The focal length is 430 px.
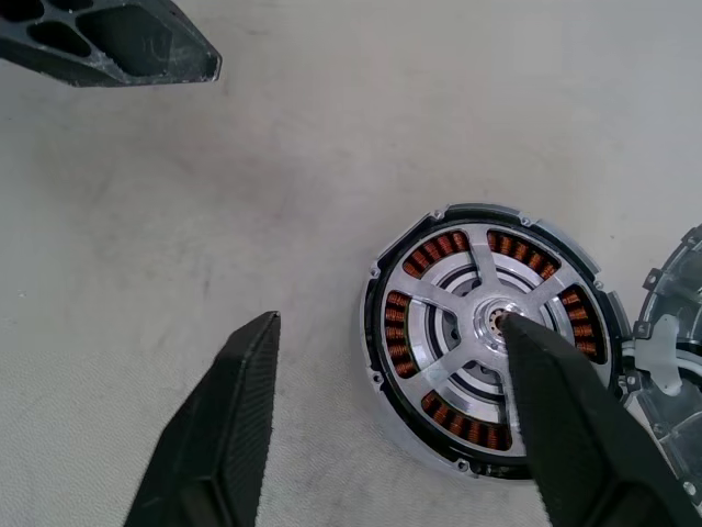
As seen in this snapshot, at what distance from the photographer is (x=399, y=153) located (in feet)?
0.629

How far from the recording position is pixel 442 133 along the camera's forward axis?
0.655ft

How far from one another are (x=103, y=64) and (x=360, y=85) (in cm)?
12.3

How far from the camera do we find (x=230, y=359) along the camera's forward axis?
0.079m

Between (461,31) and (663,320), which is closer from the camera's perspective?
(663,320)

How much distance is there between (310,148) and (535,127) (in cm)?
11.1

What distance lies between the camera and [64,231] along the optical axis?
0.511 feet

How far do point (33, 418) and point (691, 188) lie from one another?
0.288 metres

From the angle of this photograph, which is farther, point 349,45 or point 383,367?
point 349,45

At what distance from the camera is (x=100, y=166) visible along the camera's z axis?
16.7 centimetres

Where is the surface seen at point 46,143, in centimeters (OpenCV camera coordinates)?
(-11.6, -4.6, 16.7)

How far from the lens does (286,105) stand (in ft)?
0.627

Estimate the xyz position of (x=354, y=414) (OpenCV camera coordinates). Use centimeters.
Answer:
(0.4, 5.3, 14.9)

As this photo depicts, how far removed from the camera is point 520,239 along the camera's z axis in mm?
156

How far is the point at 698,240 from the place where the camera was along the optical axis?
0.128 meters

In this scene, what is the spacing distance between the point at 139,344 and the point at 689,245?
17.8 centimetres

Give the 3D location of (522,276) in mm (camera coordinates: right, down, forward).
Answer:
(62, 5, 151)

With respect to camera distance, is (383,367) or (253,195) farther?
(253,195)

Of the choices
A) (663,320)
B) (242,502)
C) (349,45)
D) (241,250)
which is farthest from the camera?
(349,45)

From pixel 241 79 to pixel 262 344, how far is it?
0.482ft

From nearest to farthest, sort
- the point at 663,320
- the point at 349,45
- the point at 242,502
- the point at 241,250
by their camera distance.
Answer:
1. the point at 242,502
2. the point at 663,320
3. the point at 241,250
4. the point at 349,45

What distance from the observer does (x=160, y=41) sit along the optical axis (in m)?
0.095

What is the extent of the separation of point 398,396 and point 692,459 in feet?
0.256
